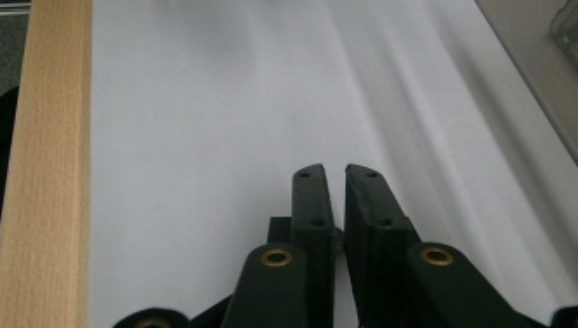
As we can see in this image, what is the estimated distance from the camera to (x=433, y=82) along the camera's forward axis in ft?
0.485

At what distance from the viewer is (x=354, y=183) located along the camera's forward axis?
0.294 ft

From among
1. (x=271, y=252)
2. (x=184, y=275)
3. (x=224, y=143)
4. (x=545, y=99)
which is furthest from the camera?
(x=545, y=99)

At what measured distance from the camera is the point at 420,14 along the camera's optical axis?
16.8cm

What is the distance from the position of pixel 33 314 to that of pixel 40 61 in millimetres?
105

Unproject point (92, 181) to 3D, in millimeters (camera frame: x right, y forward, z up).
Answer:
(-59, 116, -5)

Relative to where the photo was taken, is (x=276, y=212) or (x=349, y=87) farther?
(x=349, y=87)

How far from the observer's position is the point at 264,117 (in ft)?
0.434

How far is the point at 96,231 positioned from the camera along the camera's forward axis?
108 mm

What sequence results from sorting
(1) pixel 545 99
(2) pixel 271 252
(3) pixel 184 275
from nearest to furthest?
(2) pixel 271 252 < (3) pixel 184 275 < (1) pixel 545 99

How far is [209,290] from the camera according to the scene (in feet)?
0.335

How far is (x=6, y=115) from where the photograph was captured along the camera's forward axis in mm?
227

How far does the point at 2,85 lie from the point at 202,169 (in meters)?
1.098

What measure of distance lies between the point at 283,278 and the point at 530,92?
5.51 inches

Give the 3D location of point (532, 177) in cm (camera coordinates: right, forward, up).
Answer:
(8.5, 12.9, -0.5)

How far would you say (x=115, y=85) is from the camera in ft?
0.440

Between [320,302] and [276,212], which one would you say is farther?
[276,212]

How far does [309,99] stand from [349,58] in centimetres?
2.8

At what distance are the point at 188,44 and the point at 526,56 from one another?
0.142 meters

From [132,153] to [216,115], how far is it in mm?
30

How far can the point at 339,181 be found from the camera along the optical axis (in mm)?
103

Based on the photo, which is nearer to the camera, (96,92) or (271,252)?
(271,252)

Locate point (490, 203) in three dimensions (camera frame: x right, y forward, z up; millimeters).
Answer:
(67, 122, -13)
